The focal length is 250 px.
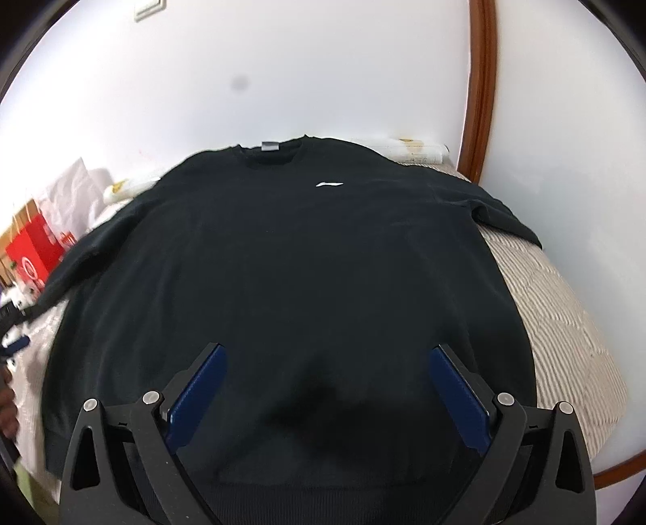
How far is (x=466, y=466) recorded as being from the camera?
110 mm

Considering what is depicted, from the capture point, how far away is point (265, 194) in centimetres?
36.6

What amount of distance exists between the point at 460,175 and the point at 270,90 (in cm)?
46.2

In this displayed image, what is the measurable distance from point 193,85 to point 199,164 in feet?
0.646

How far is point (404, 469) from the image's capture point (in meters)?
0.115

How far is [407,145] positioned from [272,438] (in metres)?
0.588

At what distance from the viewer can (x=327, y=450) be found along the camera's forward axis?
129 mm

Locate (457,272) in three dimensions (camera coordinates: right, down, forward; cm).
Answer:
(13.0, -0.3, 22.7)

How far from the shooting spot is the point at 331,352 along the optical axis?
184 millimetres

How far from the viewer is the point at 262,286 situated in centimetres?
23.4

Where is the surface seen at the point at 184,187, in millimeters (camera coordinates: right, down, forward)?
(-274, -166, 397)

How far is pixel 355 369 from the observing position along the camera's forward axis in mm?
172

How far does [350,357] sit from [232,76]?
560 mm

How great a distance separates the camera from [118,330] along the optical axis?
0.186 m

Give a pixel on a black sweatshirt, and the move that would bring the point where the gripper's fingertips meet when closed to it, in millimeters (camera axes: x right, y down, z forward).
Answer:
[291, 259], offset (-40, -53, 132)

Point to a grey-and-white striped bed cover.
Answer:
(565,315)

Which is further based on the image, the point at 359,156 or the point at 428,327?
the point at 359,156

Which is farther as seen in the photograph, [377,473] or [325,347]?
[325,347]

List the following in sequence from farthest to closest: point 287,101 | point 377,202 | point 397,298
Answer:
1. point 287,101
2. point 377,202
3. point 397,298
